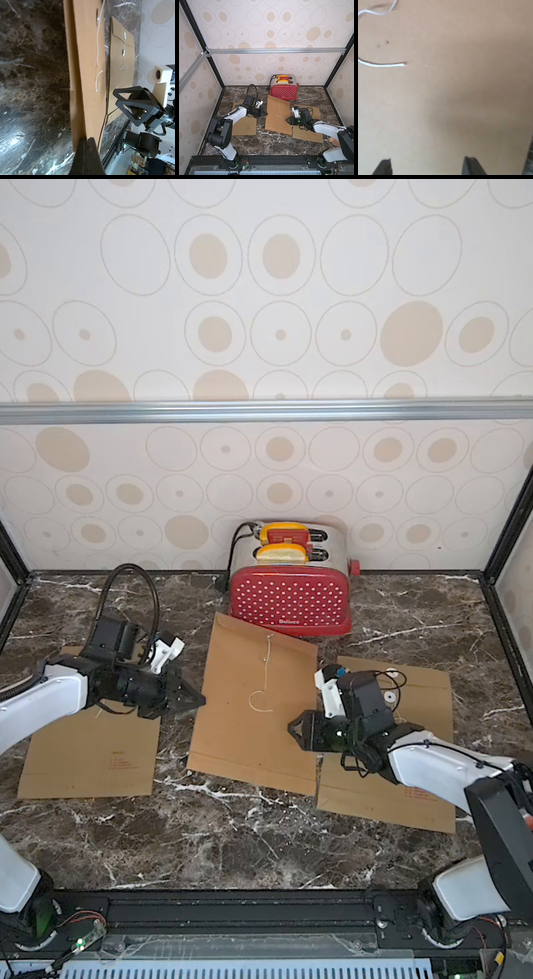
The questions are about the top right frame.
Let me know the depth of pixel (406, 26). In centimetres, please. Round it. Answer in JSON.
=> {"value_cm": 14}
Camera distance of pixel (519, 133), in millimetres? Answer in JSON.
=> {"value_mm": 130}
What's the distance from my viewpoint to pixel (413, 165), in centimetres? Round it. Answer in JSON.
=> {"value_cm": 14}
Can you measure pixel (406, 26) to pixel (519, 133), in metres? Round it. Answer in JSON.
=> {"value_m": 0.11}
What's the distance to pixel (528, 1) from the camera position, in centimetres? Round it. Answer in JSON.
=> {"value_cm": 13}
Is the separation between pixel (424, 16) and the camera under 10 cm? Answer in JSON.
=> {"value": false}
